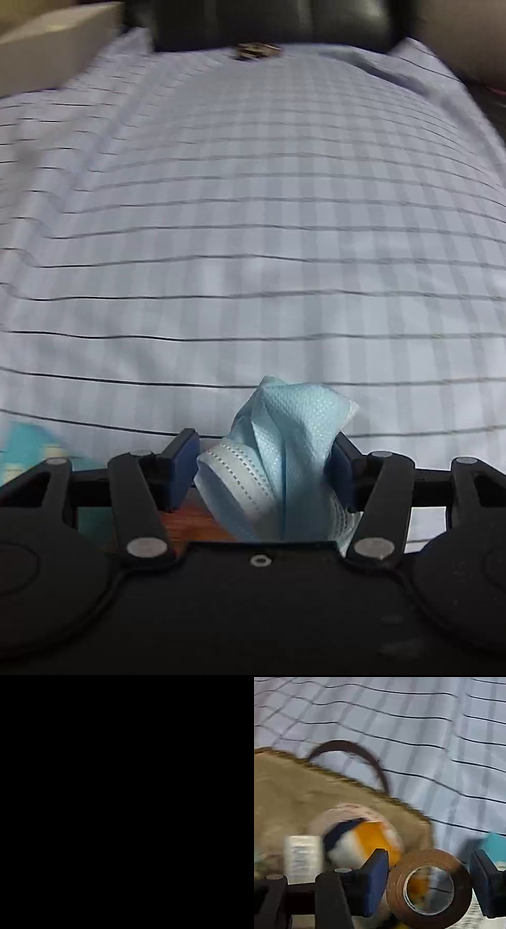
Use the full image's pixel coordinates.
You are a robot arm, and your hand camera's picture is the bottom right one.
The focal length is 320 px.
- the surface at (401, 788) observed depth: 338 millimetres
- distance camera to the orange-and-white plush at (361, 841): 221 millimetres
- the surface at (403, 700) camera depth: 390 millimetres
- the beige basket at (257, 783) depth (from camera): 274 millimetres
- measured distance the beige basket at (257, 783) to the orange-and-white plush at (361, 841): 122 millimetres
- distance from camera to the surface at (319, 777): 267 millimetres
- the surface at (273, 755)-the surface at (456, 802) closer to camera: the surface at (273, 755)
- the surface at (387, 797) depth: 267 millimetres
